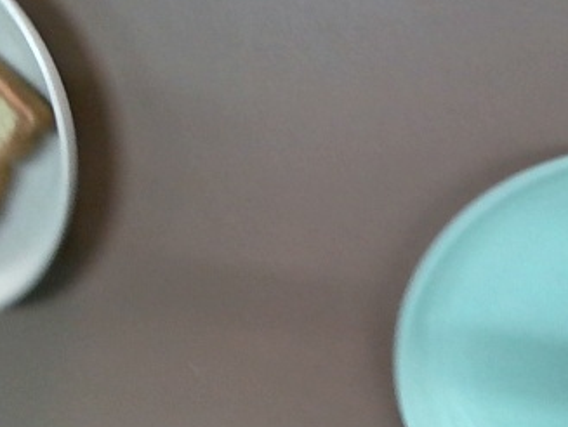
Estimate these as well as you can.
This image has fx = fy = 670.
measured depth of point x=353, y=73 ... 11.7 in
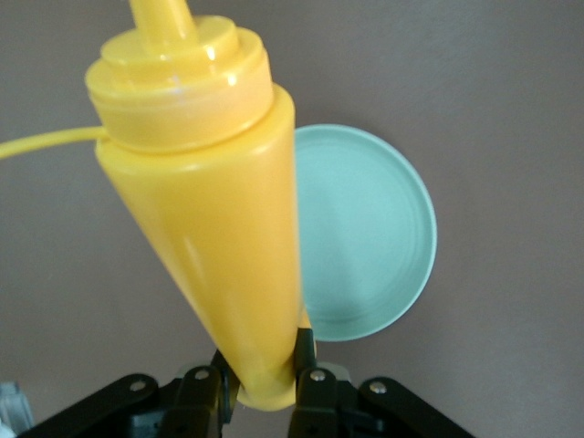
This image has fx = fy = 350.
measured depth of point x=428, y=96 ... 12.0 in
